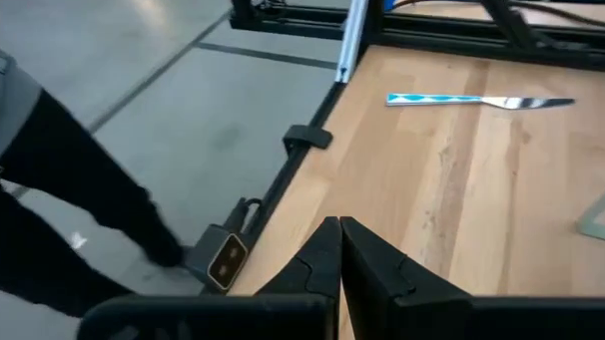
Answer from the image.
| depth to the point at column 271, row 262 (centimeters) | 31.4 |
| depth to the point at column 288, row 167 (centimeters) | 39.3 |
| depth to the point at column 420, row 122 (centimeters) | 40.8 |
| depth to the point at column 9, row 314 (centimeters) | 122.2 |
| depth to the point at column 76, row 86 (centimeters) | 227.9 |
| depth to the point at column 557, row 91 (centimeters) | 40.9 |
